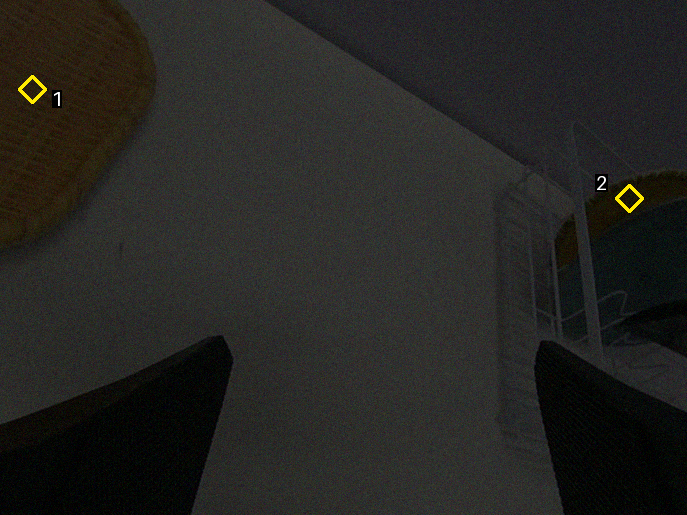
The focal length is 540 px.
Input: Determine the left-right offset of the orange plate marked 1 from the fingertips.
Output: 19.7 centimeters left
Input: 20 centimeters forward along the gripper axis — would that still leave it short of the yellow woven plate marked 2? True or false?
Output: true
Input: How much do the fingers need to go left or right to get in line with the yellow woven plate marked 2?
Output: 22.0 centimeters right
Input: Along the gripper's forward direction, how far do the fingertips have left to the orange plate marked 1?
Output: 18.2 centimeters
